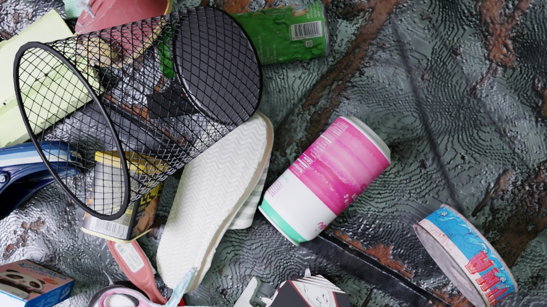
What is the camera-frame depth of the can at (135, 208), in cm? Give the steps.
Opposite edges: (135, 152), (113, 241)
Physical size parallel to the image plane ≈ 12.1 cm
Size in pixels = √((135 − 113)² + (241 − 152)²) = 92 px
Focal length ≈ 520 px
Distance from the camera = focal length × physical size / size in pixels = 520 × 12.1 / 92 = 68.4 cm
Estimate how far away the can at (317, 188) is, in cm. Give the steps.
Opposite edges: (373, 131), (276, 229)
Physical size parallel to the image plane ≈ 17.8 cm
Size in pixels = √((373 − 276)² + (229 − 131)²) = 138 px
Distance from the camera = focal length × physical size / size in pixels = 520 × 17.8 / 138 = 67.1 cm
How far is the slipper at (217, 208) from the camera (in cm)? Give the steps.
Opposite edges: (251, 117), (193, 289)
Physical size parallel to the image plane ≈ 24.2 cm
Size in pixels = √((251 − 193)² + (289 − 117)²) = 182 px
Distance from the camera = focal length × physical size / size in pixels = 520 × 24.2 / 182 = 69.1 cm
